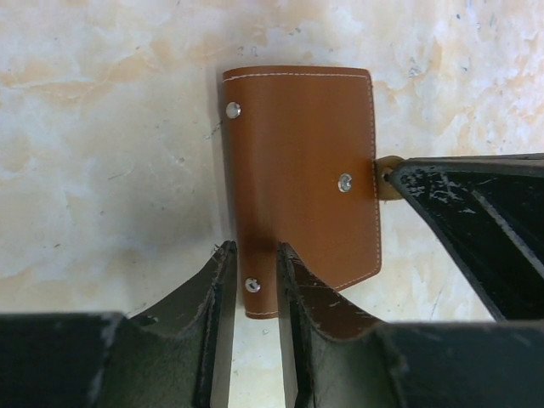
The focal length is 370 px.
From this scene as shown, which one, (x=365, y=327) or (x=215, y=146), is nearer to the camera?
(x=365, y=327)

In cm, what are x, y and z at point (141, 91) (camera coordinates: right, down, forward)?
(-4.9, -4.2, 13.6)

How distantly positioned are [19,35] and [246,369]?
0.524ft

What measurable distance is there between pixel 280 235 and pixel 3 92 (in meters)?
0.11

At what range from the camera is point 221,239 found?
6.28 inches

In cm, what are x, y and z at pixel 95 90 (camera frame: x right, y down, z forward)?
(-6.3, -4.0, 12.7)

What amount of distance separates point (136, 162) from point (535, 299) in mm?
152

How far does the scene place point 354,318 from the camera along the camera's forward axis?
0.257 feet

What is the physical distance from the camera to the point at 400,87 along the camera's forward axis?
0.724ft

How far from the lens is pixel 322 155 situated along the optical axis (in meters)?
0.17

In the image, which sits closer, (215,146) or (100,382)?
(100,382)

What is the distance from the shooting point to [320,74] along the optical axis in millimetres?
164

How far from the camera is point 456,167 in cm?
14.7

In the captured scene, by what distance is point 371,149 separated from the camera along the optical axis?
0.19 meters

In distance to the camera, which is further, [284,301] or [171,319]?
[284,301]

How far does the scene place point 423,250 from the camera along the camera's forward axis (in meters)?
0.24

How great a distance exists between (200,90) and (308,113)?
4.7 cm

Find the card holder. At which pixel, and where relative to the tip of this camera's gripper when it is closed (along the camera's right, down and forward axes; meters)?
(303,161), offset (0.020, -0.038, 0.012)
